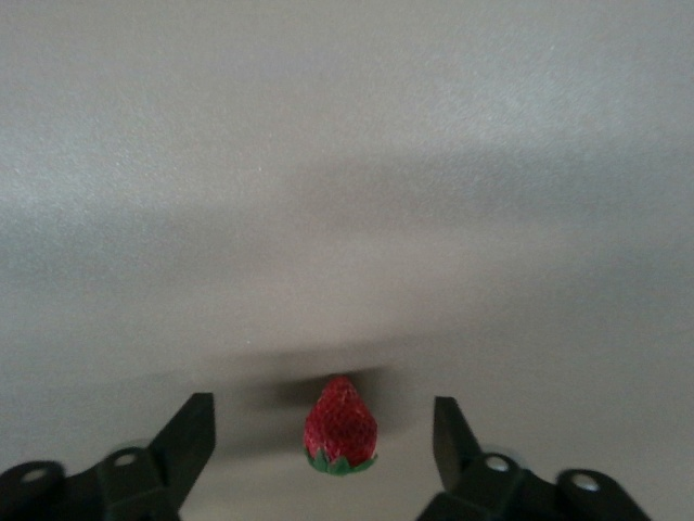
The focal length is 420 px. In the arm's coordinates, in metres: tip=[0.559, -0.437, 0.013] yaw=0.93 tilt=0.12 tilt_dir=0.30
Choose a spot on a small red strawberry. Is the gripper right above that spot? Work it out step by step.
Small red strawberry: pixel (342, 427)
Where the gripper would land: (323, 424)
Offset right in the image ≈ 0.007 m
Offset up in the image ≈ 0.001 m
Image right, in the arm's axes = (cos(yaw), sin(yaw)) = (cos(0.93), sin(0.93)) = (0.598, 0.802)
Image up, in the arm's axes = (-sin(yaw), cos(yaw)) = (-0.802, 0.598)
Move = offset right × image right + offset up × image up = 0.007 × (0.598, 0.802) + 0.001 × (-0.802, 0.598) = (0.003, 0.006) m
Target = tip + move = (0.559, -0.437) + (0.003, 0.006) = (0.562, -0.431) m
Length of the move = √(0.003² + 0.006²) = 0.007 m
Lined up (within 0.02 m)? 0.007 < 0.02, so yes
